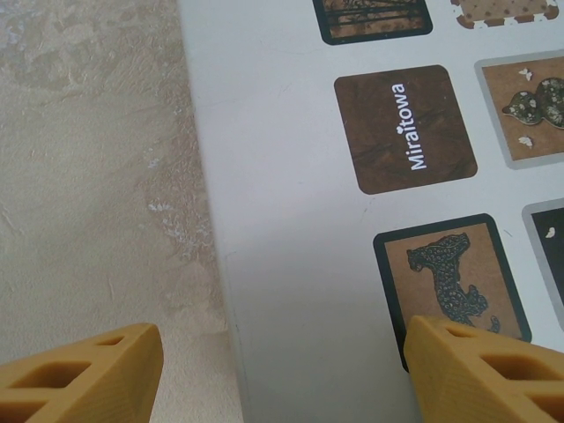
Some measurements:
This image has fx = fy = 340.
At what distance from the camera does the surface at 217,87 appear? From where the picture was taken, the surface at 217,87 is about 102 mm away.
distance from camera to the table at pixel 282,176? The table at pixel 282,176 appears at a camera distance of 101 mm.
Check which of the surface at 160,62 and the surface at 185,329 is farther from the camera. Looking at the surface at 160,62 and the surface at 185,329, the one further back is the surface at 160,62.
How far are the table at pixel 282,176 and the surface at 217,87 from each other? The Euclidean distance from the table at pixel 282,176 to the surface at 217,87 measures 33 mm.
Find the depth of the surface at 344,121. Seen from the camera, the surface at 344,121 lies at a depth of 108 mm.
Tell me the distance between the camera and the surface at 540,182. The distance from the camera to the surface at 540,182 is 106 mm.
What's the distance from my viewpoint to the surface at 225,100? The camera depth at the surface at 225,100 is 101 mm.
